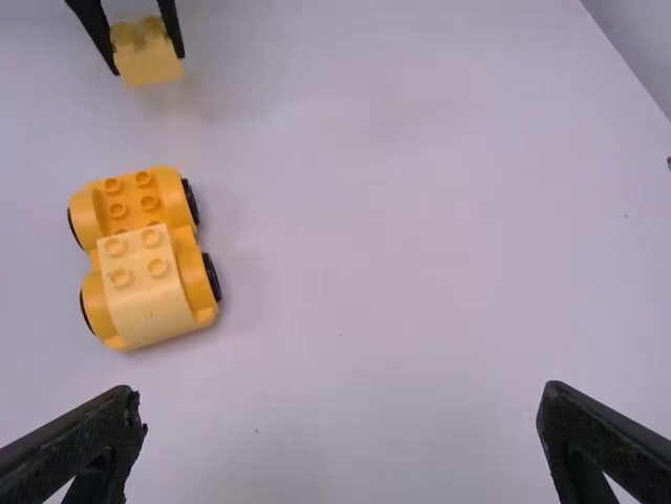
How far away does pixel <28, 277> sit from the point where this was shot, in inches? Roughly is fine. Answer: Pixel <28, 277> sits about 8 in away.
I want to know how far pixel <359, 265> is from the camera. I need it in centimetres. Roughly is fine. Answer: 24 cm or so.
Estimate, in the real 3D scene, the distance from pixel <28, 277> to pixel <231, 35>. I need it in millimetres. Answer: Estimated: 216 mm.
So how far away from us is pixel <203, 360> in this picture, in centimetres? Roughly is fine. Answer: That's 21 cm.
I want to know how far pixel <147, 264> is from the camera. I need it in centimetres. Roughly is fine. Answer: 18 cm from the camera.
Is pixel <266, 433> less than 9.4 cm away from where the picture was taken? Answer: no
